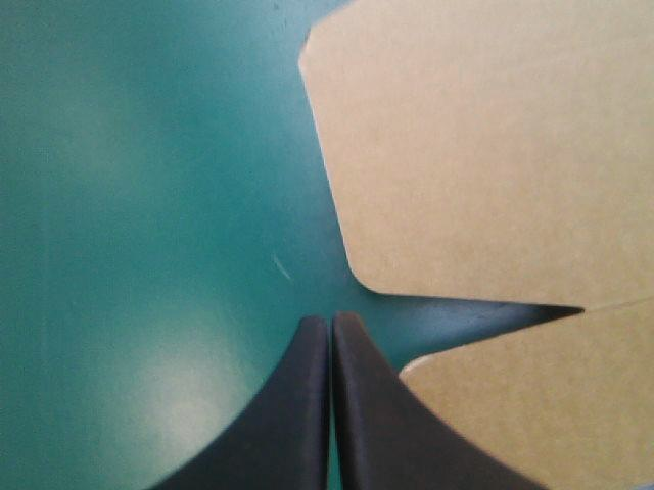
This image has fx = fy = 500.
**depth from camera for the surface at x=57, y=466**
26.5 centimetres

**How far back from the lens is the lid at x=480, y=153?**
25.9 centimetres

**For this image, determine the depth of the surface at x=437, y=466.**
6.2 centimetres

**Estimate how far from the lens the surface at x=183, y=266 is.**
27.8 centimetres

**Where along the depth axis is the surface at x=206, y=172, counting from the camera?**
28.7 centimetres

